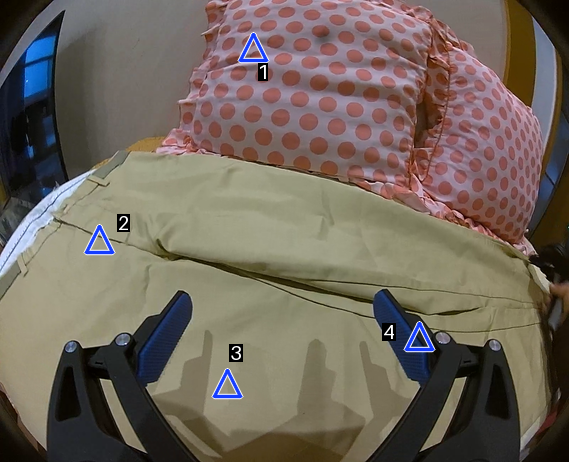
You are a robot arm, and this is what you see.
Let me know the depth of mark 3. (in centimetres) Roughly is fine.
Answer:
11
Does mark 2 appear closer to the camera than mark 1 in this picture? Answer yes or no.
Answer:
yes
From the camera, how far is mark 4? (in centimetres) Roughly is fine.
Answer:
7
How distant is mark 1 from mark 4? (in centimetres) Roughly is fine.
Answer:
42
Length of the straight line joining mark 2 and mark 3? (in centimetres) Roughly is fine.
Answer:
19
